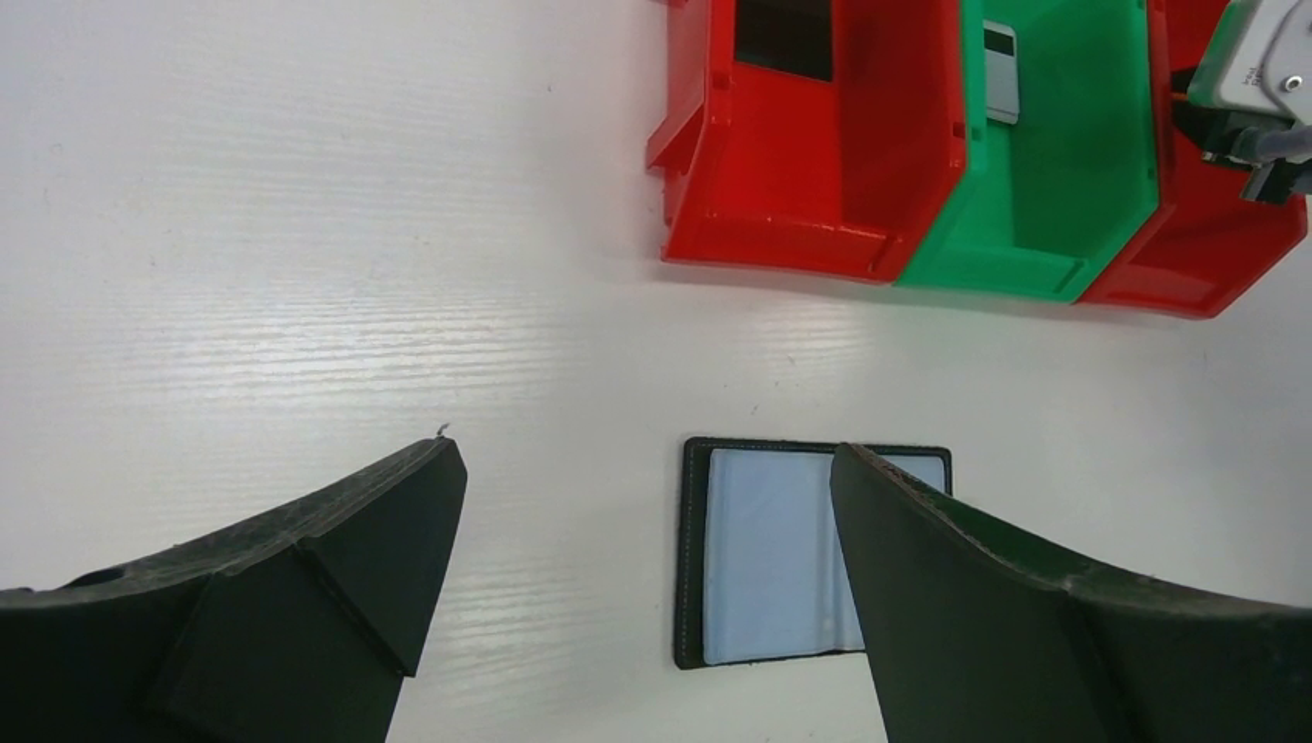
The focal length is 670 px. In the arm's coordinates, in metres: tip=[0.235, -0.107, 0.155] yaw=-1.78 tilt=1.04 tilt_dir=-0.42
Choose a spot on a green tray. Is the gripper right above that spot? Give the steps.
Green tray: pixel (1054, 197)
Spot straight below the gripper: (539, 453)
Error right in the picture: about 0.277 m
Error up in the picture: about 0.145 m
Picture right, in the arm's axes = (cos(yaw), sin(yaw)) = (cos(-1.78), sin(-1.78)) = (-0.208, -0.978)
Picture up, in the arm's axes = (-sin(yaw), cos(yaw)) = (0.978, -0.208)
Move = error right * picture right + error up * picture up = 0.277 * (-0.208, -0.978) + 0.145 * (0.978, -0.208) = (0.084, -0.301) m
Goal = tip + move = (0.235, -0.107) + (0.084, -0.301) = (0.319, -0.408) m
Distance to move = sqrt(0.084^2 + (-0.301)^2) = 0.313 m
Lined up (within 0.02 m)? 0.313 >= 0.02, so no
